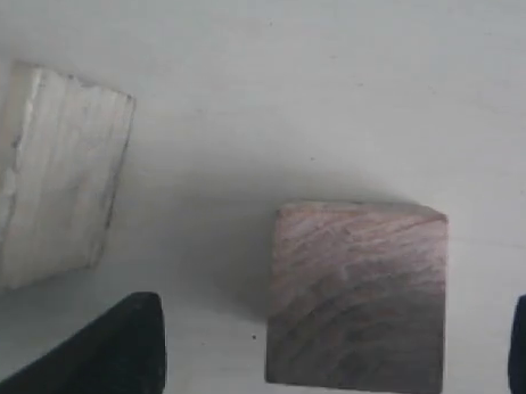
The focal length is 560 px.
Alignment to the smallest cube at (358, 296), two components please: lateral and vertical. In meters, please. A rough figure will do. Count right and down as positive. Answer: [+0.00, -0.01]
